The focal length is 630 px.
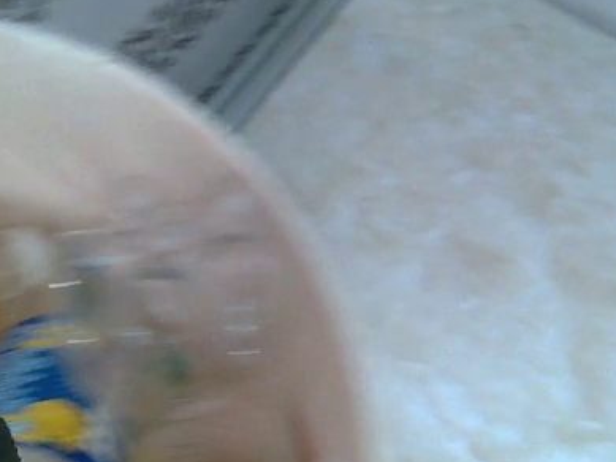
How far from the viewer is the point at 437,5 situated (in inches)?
22.72

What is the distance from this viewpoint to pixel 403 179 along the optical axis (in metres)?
0.504

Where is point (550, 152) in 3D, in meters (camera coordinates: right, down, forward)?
(0.205, -0.066, 0.521)

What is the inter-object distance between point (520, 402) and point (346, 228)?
0.179 meters

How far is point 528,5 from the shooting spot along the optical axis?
582mm

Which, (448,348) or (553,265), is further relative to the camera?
(553,265)

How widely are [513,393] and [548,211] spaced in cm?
15.1

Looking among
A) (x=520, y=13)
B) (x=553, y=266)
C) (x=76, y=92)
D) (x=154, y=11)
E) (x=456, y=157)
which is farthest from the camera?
(x=520, y=13)

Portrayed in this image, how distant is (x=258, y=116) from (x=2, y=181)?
30.9cm

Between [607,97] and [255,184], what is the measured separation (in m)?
0.489

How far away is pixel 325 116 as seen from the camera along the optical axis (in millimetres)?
525

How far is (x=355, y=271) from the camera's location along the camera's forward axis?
0.472 meters

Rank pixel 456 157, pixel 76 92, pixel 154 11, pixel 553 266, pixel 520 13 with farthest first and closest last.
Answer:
pixel 520 13
pixel 456 157
pixel 553 266
pixel 154 11
pixel 76 92

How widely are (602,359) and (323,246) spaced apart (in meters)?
0.222

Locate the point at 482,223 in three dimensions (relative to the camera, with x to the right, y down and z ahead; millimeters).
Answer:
(138, -6, 492)

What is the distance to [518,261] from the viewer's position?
18.93 inches

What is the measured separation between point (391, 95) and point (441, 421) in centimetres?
27.0

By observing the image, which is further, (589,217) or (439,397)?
(589,217)

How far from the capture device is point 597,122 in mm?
534

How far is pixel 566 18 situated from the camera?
0.578 meters

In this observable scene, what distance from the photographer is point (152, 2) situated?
425 millimetres

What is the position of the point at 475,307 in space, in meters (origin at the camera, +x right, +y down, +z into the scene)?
(0.126, 0.057, 0.465)

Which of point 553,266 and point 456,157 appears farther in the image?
point 456,157
